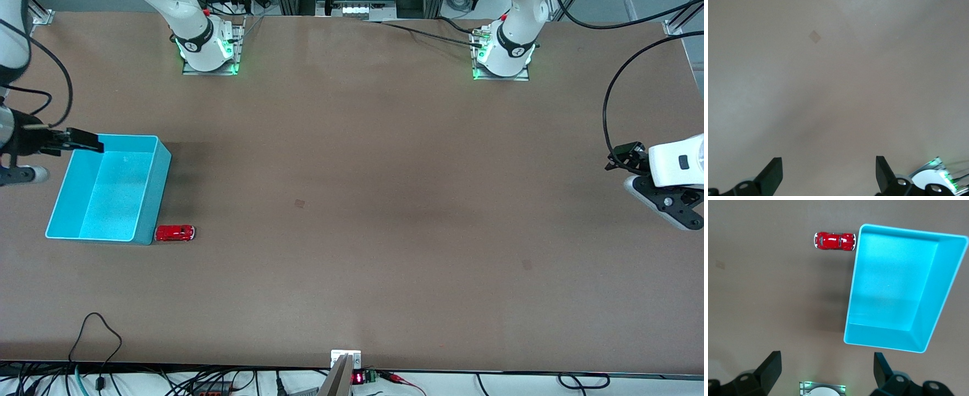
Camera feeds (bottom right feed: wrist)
- horizontal and vertical fingertip correction for the toy at pixel 835,241: Right: 0.1 in; up: 7.2 in
- approach-axis distance from the jaw tips to the toy at pixel 835,241: 10.9 in
